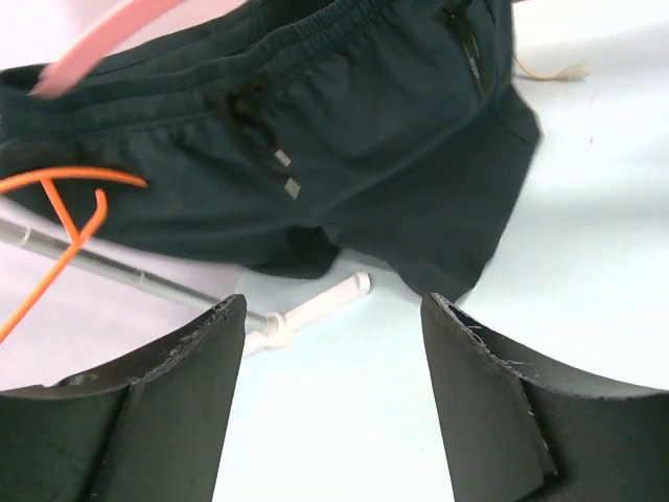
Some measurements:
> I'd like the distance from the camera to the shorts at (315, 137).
around 12.6 inches
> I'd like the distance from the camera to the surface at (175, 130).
around 11.4 inches
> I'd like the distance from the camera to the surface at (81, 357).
around 23.9 inches
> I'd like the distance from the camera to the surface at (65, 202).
around 12.1 inches
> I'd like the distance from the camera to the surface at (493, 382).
around 3.2 inches
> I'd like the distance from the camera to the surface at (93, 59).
around 10.1 inches
